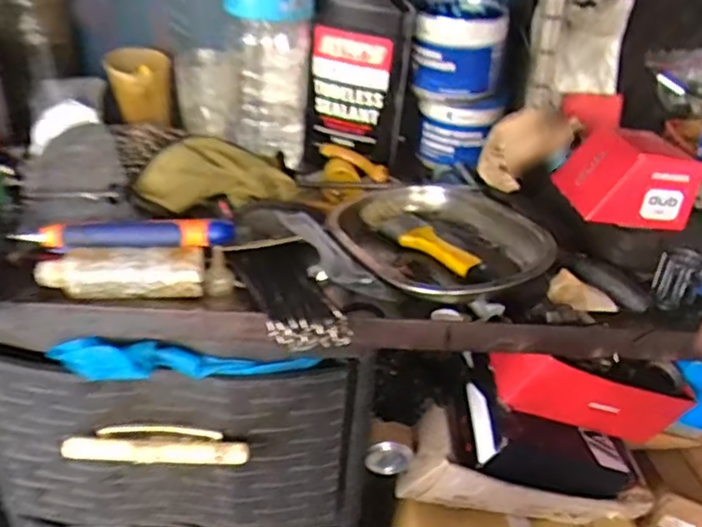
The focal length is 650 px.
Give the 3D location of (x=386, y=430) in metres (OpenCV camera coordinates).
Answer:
(0.040, 0.186, 0.728)

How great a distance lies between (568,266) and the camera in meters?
0.549

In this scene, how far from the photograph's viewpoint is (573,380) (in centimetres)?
63.7

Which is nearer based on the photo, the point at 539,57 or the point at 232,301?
the point at 232,301

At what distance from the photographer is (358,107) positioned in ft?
2.289

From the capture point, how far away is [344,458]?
57.8 cm

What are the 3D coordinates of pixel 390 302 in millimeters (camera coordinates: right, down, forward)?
(31, 31, 517)

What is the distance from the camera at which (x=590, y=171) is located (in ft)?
1.867

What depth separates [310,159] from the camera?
75.5cm

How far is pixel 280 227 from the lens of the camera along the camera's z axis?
21.74 inches

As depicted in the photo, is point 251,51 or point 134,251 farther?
point 251,51

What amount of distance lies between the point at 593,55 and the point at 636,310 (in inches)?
13.71

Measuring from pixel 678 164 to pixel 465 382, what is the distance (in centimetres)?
33.6

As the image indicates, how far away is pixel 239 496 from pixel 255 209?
0.255 metres

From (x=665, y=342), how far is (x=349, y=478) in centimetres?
30.1

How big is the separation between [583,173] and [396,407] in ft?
0.991

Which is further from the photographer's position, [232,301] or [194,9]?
[194,9]

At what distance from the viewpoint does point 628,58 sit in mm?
743

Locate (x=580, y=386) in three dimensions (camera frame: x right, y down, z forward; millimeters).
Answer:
(229, 122, 648)

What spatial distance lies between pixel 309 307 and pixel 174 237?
12.6cm

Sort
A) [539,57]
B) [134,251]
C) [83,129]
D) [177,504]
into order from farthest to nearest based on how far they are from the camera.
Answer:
1. [539,57]
2. [83,129]
3. [177,504]
4. [134,251]

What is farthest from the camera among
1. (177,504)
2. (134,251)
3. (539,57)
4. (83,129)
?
(539,57)

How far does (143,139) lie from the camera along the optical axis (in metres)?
0.651
